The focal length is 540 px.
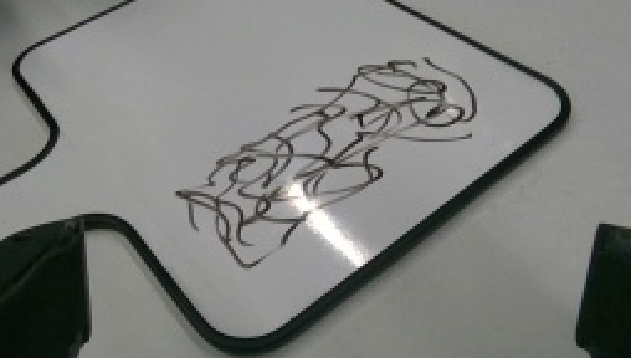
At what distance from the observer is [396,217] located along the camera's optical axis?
0.177 meters

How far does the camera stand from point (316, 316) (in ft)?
0.511

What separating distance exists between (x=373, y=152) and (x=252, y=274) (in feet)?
0.211

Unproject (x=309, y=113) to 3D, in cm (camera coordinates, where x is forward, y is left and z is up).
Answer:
(21.4, 0.3, 2.6)

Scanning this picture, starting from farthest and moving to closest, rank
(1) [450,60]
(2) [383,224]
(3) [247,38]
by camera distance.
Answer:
(3) [247,38]
(1) [450,60]
(2) [383,224]

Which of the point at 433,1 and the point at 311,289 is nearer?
the point at 311,289

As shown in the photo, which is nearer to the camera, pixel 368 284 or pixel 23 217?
pixel 368 284

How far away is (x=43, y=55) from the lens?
0.257 metres

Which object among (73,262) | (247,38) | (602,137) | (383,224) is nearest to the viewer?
(73,262)

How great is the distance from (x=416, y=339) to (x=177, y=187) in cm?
9.7

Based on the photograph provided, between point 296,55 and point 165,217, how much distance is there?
3.86 inches

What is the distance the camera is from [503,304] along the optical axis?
6.25 inches

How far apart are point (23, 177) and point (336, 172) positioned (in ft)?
0.396

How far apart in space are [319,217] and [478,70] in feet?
0.315

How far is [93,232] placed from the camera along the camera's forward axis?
18.4cm

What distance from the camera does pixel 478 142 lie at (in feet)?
0.647

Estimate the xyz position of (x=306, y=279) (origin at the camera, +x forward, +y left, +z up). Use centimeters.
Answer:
(16.4, 0.3, -3.1)

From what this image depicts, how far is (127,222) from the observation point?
0.183 meters

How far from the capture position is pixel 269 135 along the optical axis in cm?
20.8

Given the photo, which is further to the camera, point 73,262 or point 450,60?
point 450,60

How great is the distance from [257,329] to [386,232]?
0.051m

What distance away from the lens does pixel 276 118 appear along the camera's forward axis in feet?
0.701

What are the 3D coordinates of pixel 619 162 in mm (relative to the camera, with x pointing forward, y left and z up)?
(192, -104, 5)
